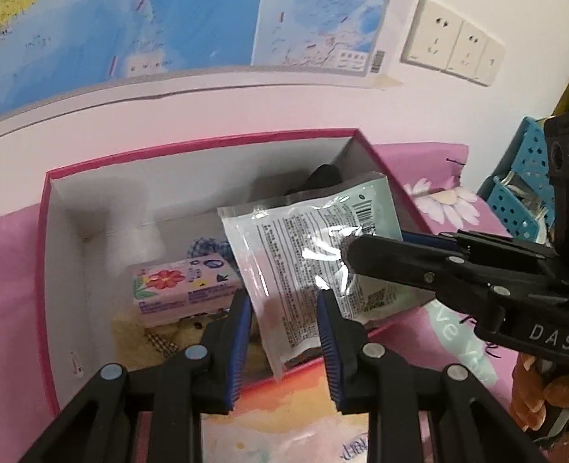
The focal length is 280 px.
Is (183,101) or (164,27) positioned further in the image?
(183,101)

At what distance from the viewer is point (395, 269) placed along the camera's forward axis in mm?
115

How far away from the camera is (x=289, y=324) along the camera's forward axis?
0.398 ft

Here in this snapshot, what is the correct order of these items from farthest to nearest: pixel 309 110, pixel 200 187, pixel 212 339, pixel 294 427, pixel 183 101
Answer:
1. pixel 309 110
2. pixel 200 187
3. pixel 183 101
4. pixel 294 427
5. pixel 212 339

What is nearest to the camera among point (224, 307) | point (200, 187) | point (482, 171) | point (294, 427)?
point (294, 427)

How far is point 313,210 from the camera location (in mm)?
130

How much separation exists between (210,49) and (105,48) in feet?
0.28

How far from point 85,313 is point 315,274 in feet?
0.64

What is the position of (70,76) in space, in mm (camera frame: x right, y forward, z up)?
(-162, 145, 117)

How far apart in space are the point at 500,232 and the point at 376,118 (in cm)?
28.5

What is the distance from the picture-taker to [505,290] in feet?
0.24

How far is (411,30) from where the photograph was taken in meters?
0.23

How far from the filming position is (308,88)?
258 mm

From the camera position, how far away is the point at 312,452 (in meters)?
0.13

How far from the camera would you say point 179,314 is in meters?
0.18

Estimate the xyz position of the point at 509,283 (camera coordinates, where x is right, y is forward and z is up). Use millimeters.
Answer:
(78, 74, -18)

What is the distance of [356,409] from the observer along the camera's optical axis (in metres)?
0.07

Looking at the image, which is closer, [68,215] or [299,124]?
[68,215]

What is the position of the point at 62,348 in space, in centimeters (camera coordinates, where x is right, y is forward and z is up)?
(-13.6, 12.4, -7.3)

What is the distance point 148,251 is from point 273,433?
7.45 inches

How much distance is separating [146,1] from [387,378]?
0.804 ft

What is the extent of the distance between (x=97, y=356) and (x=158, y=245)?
118mm
